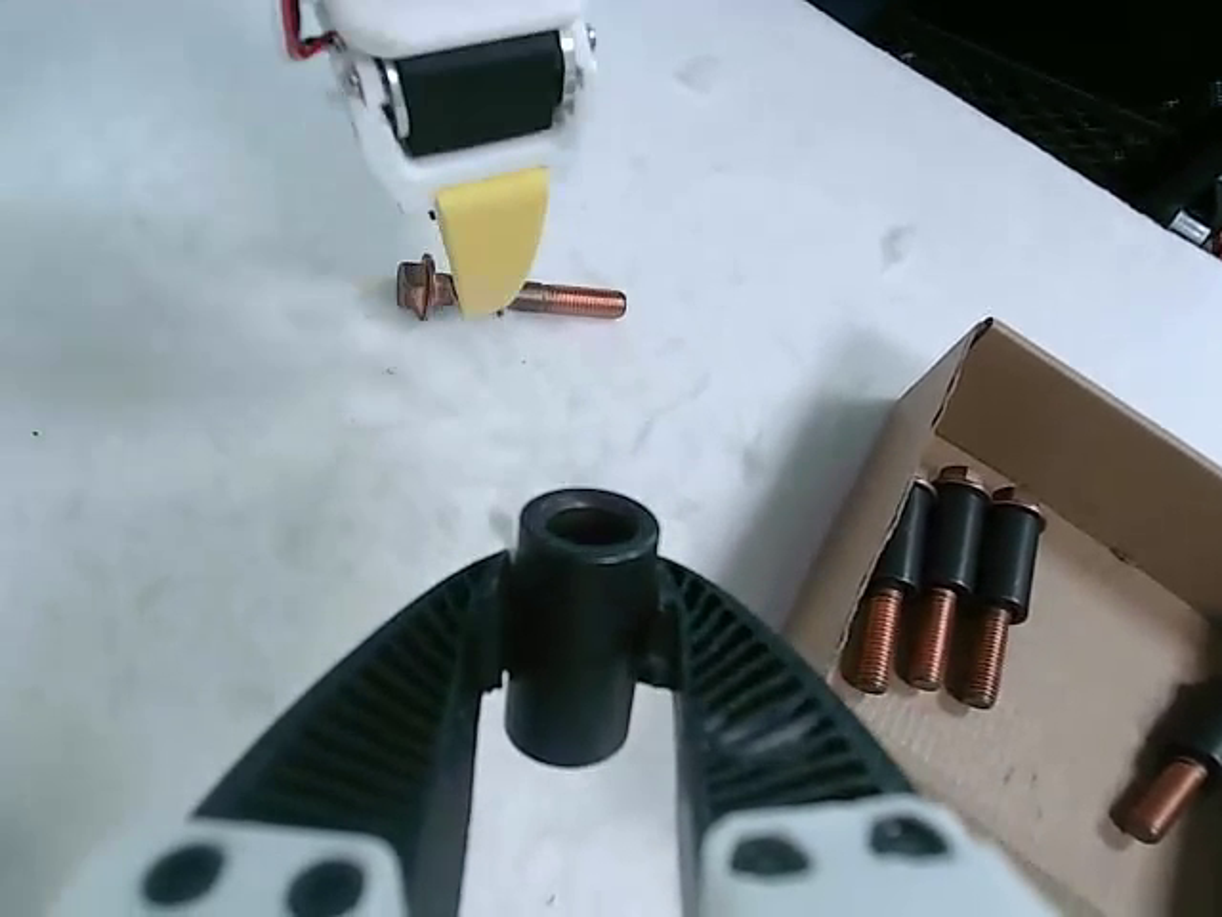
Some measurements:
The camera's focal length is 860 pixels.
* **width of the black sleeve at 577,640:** 22 mm
